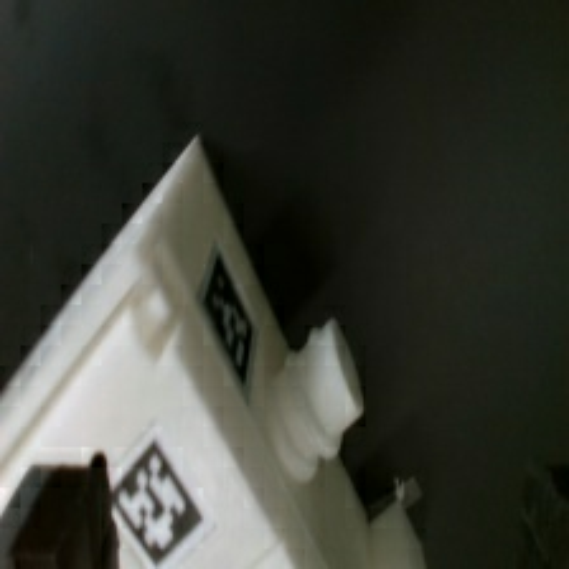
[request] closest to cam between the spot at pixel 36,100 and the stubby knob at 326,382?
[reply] The stubby knob at 326,382.
